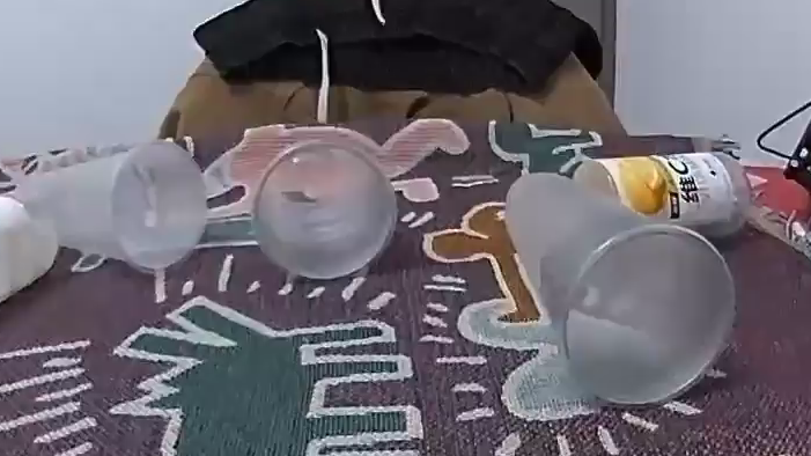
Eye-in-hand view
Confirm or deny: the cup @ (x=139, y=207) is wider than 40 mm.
yes

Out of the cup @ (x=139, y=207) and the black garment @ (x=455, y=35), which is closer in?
the cup

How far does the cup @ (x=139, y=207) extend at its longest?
111 mm

